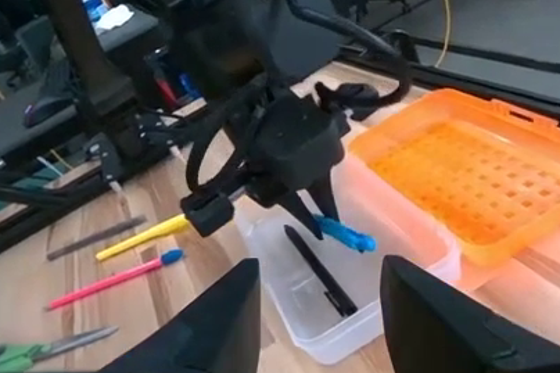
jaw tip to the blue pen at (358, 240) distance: 25.1 centimeters
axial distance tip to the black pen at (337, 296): 20.5 centimeters
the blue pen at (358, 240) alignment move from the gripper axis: right 5.4 centimeters; down 10.0 centimeters
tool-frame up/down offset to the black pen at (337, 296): down 13.9 centimeters
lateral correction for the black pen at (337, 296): right 3.7 centimeters
